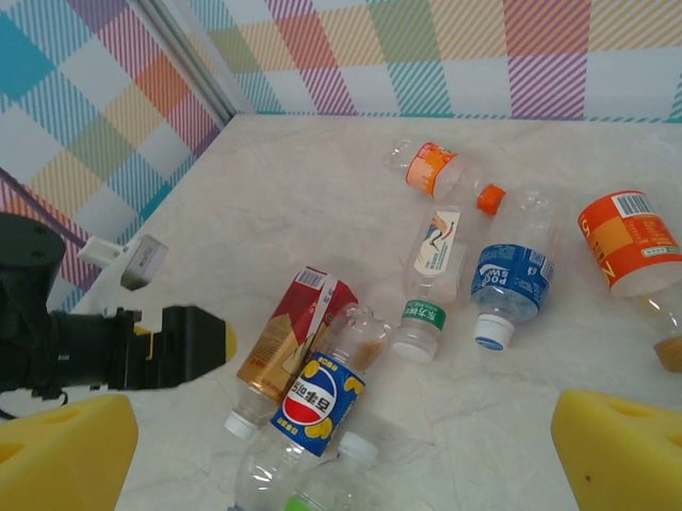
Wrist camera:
**Question:** In the image, to move the blue-labelled bottle @ (515, 270) to the Pepsi bottle @ (352, 351), is the direction down or up?
A. up
B. down
**Answer:** B. down

**Question:** Which horizontal direction does the blue-labelled bottle @ (515, 270) take toward the Pepsi bottle @ (352, 351) in this image, right or left?
A. right
B. left
**Answer:** B. left

**Question:** Is the blue-labelled bottle @ (515, 270) too broad to fit between fingers with a 9 cm opening?
A. Yes
B. No
**Answer:** B. No

